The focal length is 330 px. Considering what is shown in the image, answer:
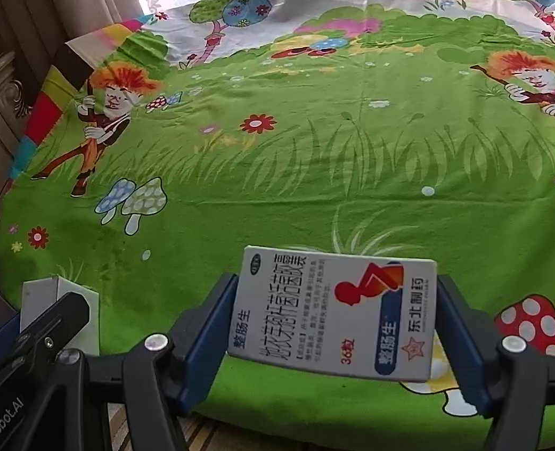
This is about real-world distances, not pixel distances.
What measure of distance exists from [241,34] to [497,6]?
18.22 inches

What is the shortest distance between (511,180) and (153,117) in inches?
16.80

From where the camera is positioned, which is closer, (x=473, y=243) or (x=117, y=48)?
(x=473, y=243)

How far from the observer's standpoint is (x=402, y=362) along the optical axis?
3.32 inches

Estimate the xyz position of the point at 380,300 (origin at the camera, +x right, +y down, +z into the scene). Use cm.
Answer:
(3.1, 2.4, 9.6)

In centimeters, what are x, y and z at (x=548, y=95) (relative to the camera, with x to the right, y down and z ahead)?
(29.9, -14.2, 25.2)

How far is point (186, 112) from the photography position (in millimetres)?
394

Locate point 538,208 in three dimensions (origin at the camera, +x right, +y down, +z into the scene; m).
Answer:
(0.191, -0.008, 0.186)

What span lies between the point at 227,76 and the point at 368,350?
0.430 metres

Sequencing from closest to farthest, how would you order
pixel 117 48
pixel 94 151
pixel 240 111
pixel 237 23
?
pixel 240 111 < pixel 94 151 < pixel 117 48 < pixel 237 23

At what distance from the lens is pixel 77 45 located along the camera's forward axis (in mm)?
412

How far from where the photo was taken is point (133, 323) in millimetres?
227

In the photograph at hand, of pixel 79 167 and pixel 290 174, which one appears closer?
pixel 290 174

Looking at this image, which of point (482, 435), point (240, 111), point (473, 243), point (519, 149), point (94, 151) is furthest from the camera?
point (94, 151)

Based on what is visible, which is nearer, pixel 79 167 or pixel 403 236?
pixel 403 236

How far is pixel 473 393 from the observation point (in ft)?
0.202

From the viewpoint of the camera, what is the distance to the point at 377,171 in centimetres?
25.2

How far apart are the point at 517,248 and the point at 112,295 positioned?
1.021 feet

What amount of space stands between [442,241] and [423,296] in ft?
0.419

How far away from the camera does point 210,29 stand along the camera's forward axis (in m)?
0.545

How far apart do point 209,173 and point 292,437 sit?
23.5 centimetres

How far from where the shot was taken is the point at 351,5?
464mm

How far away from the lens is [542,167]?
0.205m
